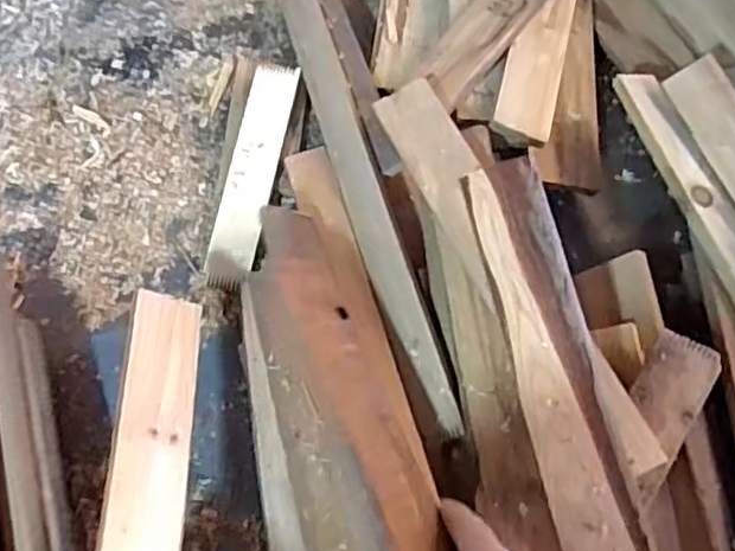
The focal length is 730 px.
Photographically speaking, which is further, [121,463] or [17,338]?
[17,338]

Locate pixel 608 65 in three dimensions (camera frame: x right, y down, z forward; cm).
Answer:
(26.8, -23.3, 81.2)

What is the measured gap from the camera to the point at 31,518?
570 millimetres

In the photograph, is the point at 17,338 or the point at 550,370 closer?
the point at 550,370

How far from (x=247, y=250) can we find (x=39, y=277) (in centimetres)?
20.2

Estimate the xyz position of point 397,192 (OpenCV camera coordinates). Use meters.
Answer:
(0.030, -0.083, 0.724)

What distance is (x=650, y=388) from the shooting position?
1.839 ft

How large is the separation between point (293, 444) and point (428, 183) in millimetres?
251

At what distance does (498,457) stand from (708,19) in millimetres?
521

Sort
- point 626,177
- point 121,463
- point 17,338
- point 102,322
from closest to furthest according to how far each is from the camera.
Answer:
point 121,463, point 17,338, point 102,322, point 626,177

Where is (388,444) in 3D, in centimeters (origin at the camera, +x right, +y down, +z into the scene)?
(1.5, 12.5, 53.7)

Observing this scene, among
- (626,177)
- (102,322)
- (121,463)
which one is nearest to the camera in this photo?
(121,463)

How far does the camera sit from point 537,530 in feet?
1.77

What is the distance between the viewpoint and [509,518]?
0.55m

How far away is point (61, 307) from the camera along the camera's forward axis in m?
0.69

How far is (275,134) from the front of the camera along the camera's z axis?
73.4cm

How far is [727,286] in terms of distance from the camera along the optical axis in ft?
1.96

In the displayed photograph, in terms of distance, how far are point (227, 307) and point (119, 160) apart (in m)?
0.20

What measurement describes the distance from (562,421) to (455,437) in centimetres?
10.0

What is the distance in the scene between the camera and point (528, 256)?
1.845 feet

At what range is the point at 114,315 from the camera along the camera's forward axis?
68.6 cm

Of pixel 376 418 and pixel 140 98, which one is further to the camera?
pixel 140 98

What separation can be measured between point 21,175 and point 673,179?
629 mm
